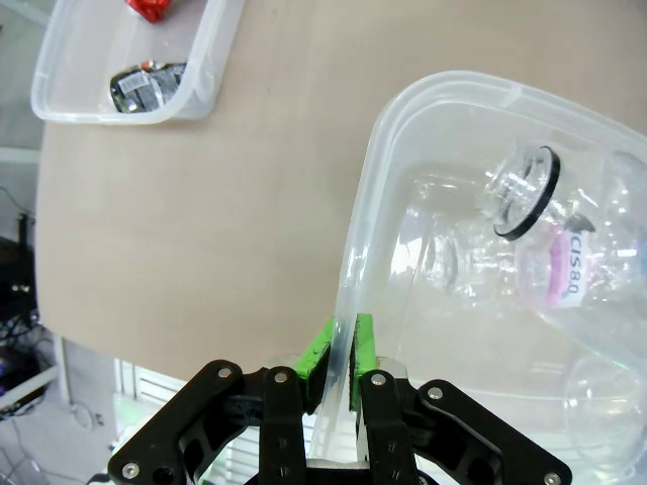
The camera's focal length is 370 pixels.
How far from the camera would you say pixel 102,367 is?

57.0 in

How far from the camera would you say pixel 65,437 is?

61.7 in

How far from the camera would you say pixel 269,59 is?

13.3 in

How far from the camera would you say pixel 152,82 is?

12.4 in

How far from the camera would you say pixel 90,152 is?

14.9 in

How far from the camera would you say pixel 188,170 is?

14.4 in

